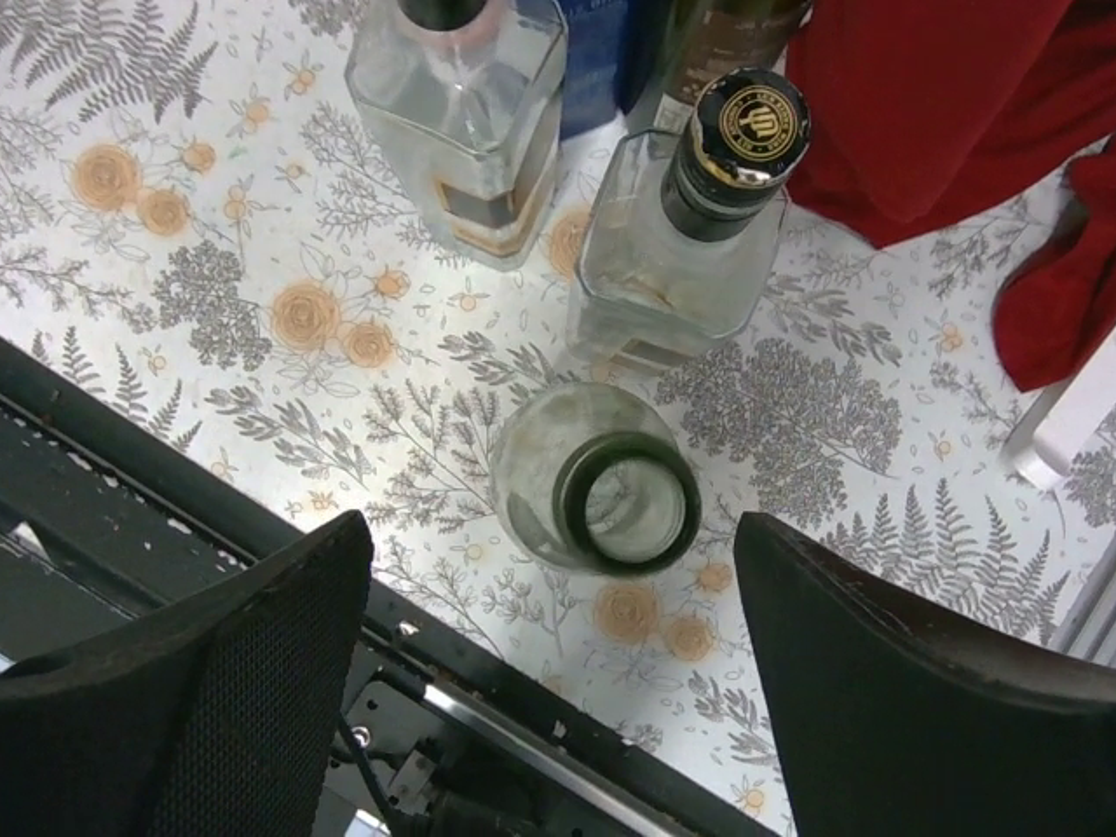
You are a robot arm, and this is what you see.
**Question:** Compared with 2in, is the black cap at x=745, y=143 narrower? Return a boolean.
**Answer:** True

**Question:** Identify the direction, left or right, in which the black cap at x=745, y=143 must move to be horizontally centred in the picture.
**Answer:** left

